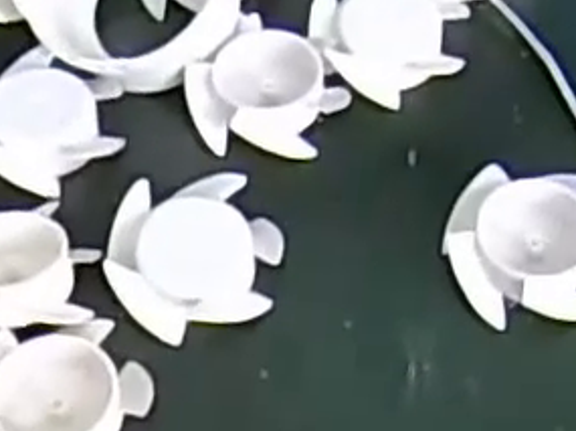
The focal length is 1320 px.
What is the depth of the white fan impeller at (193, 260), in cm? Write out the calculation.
Edges: (102, 260), (282, 260)
Physical span ~ 4.3 cm
Span in the image = 282 - 102 = 180 px
Depth = focal length * physical span / span in the image = 1320 * 4.3 / 180 = 31.5 cm
